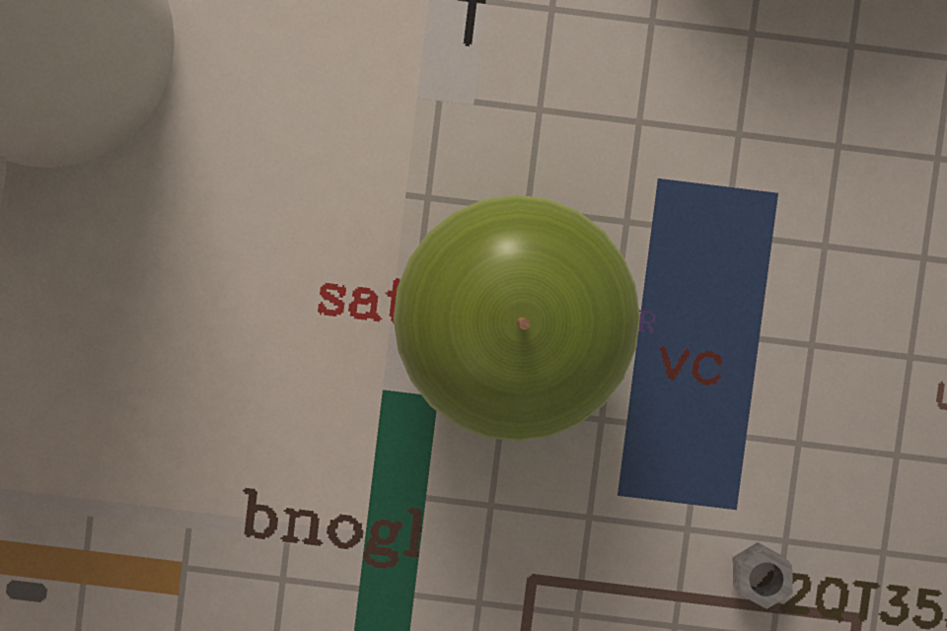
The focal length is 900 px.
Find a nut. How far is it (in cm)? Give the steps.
Location: (770, 590)
Edges: (733, 559), (792, 592)
Apparent span = sqrt((792 - 733)^2 + (592 - 559)^2) = 68 px
Physical span: about 2.0 cm
Depth = focal length * physical span / apparent span = 900 * 2.0 / 68 = 26.5 cm
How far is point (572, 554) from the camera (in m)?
0.286
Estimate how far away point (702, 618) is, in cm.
28.7
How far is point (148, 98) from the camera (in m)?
0.273
